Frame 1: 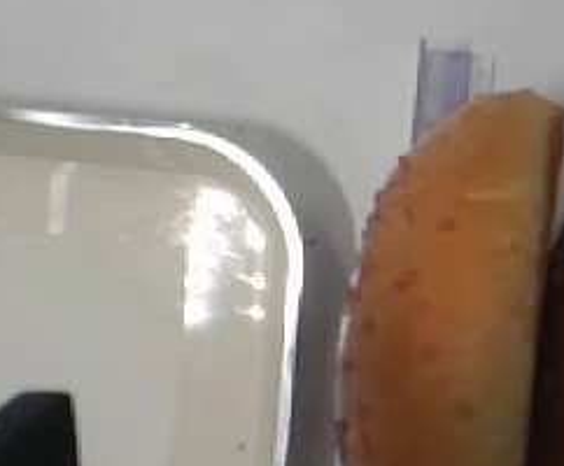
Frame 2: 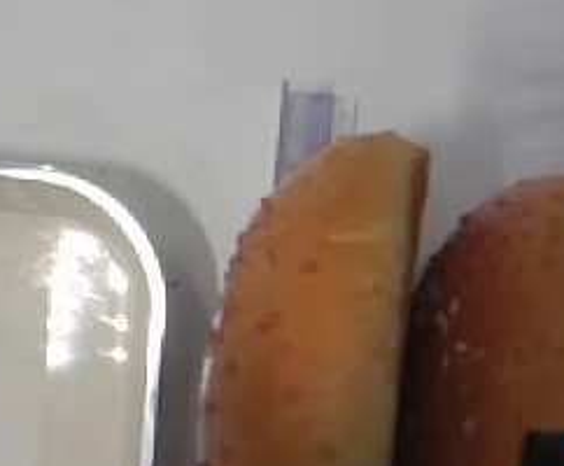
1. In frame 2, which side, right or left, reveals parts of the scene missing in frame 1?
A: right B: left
A
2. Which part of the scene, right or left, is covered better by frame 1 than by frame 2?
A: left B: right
A
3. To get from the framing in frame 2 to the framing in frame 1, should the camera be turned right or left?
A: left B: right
A
